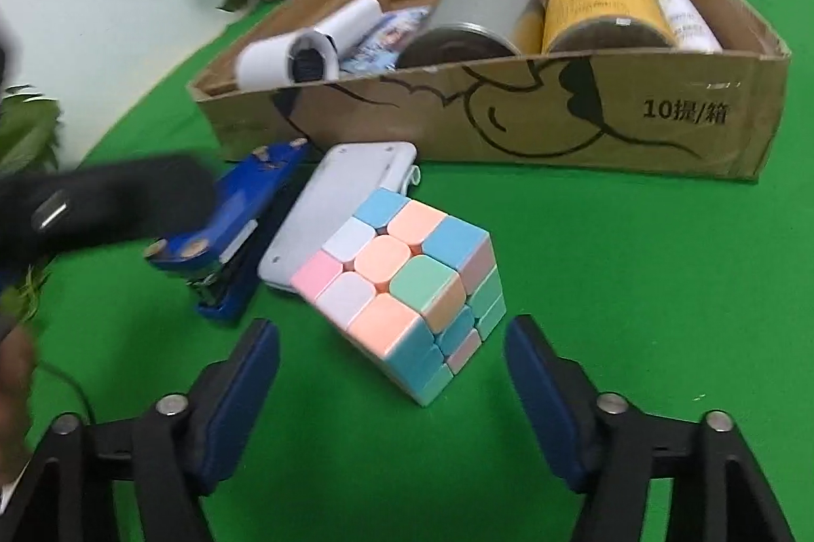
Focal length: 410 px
Operator: If the robot picked up the cardboard box near (638, 110), which horizontal direction would it need to carry it to reach the pastel puzzle cube near (406, 279)?
Options: right | left
Robot: left
Operator: Move the green cloth near (729, 270), not the camera: which way, horizontally, gets it centred in the image?
Options: left | right
Robot: left
Operator: To get to the cardboard box near (638, 110), what vertical direction in the photo does the green cloth near (729, 270) need to move in?
Options: up | down
Robot: up
Operator: The cardboard box near (638, 110) stays where it is. Does the pastel puzzle cube near (406, 279) need to move up or down in the image to get there?
Options: down | up
Robot: up
Operator: Does the pastel puzzle cube near (406, 279) exceed the width that fits between gripper fingers opened to 5.3 in?
Options: No | Yes
Robot: No
